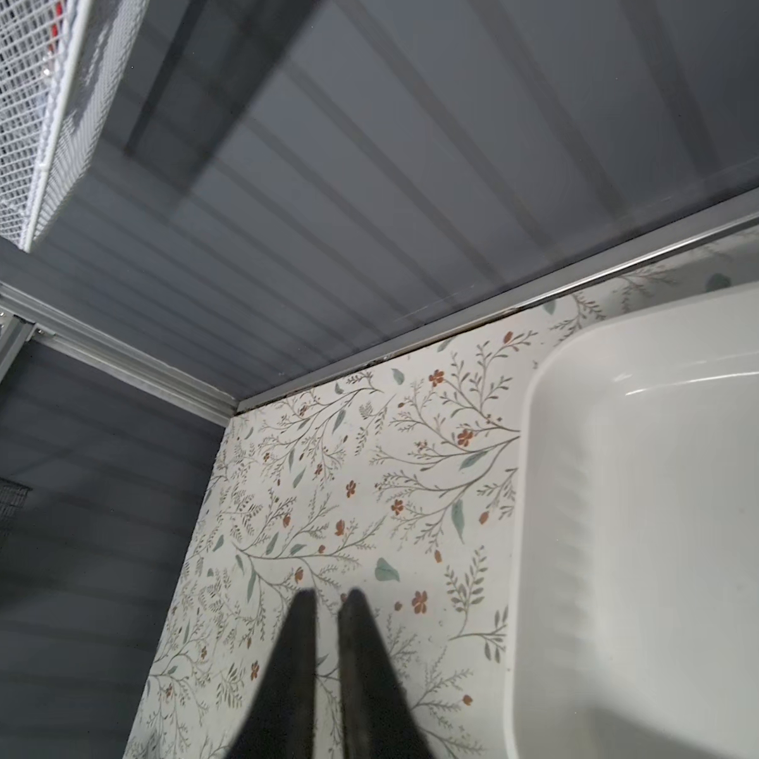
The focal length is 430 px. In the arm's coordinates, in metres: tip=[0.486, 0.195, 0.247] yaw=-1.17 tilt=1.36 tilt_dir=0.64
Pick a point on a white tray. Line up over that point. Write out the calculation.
White tray: at (738, 555)
Where the gripper would land: (678, 724)
Gap right in the picture ~ 0.059 m
Gap up in the picture ~ 0.057 m
Picture right, in the arm's axes = (cos(yaw), sin(yaw)) = (cos(-1.17), sin(-1.17)) = (0.390, -0.921)
Picture up, in the arm's axes = (-sin(yaw), cos(yaw)) = (0.921, 0.390)
Move = gap right * picture right + gap up * picture up = 0.059 * (0.390, -0.921) + 0.057 * (0.921, 0.390) = (0.076, -0.032) m
Goal = tip + move = (0.486, 0.195) + (0.076, -0.032) = (0.562, 0.163) m
Length of the move = sqrt(0.076**2 + (-0.032)**2) = 0.082 m
Lined up already (within 0.02 m)? 0.082 >= 0.02, so no
